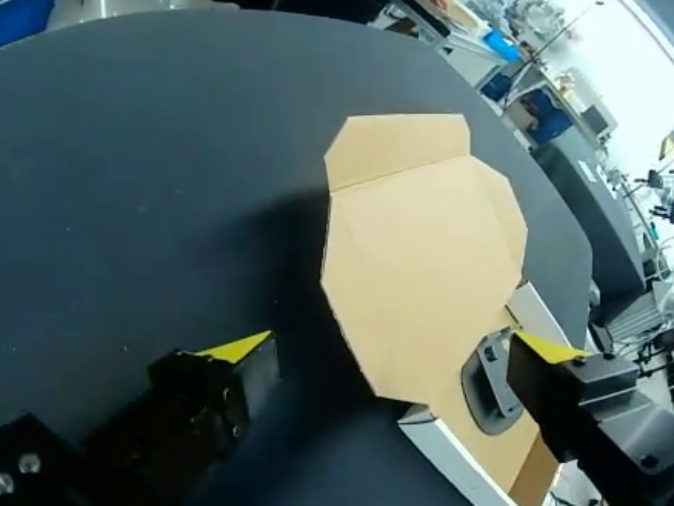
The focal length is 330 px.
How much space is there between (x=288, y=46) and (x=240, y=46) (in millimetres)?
74

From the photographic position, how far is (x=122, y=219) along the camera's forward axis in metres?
0.180

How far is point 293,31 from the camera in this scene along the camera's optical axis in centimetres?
38.9

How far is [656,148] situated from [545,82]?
1.769m

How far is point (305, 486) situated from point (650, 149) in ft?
15.599

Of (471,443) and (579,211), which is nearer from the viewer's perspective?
(471,443)

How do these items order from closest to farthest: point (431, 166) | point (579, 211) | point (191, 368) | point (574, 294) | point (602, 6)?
point (191, 368)
point (431, 166)
point (574, 294)
point (579, 211)
point (602, 6)

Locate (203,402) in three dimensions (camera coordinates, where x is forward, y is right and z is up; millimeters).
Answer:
(71, -35, -38)

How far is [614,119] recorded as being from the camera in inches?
107.08

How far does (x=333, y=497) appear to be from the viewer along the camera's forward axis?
0.519ft

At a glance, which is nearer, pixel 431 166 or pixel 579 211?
pixel 431 166

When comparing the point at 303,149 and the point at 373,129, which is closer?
the point at 373,129

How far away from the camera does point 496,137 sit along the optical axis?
563 mm

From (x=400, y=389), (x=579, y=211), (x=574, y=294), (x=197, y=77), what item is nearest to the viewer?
(x=400, y=389)

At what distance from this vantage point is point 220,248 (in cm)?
20.8

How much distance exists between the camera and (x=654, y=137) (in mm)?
2370

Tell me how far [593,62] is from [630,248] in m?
3.626

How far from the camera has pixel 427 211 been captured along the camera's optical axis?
0.720ft

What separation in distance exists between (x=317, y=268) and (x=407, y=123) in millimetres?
121

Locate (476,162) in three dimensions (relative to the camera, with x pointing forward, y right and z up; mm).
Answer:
(288, 135, 89)

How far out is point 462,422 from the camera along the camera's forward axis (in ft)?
0.740

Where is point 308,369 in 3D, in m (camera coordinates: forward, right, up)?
(0.197, -0.020, -0.074)

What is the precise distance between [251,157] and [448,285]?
0.602 ft
